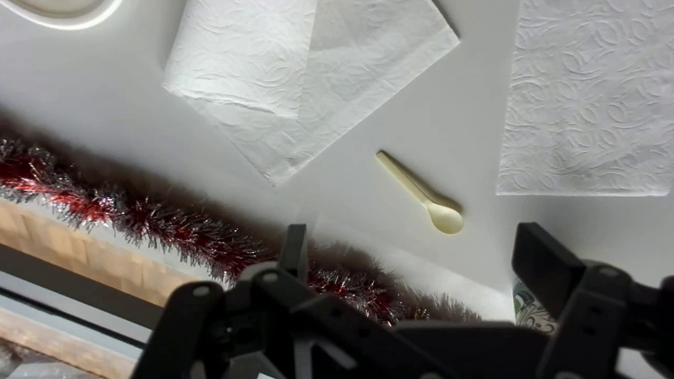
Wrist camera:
Prompt: What's the distance to pixel (173, 202) from the camera position, in centimeters? Digits only.
Response: 56.8

Prompt: What's the distance to the pale yellow spoon at (417, 191) from the camera position, in centimeters? Digits only.
Response: 47.5

Prompt: What's the distance to pixel (398, 299) from the camera position, in centimeters? Digits only.
Response: 58.3

Prompt: What's the distance to pixel (509, 16) from the camera position, in centimeters? Digits only.
Response: 36.4

Prompt: What's the distance to pixel (297, 87) from the camera position, in centimeters? Digits only.
Response: 43.5

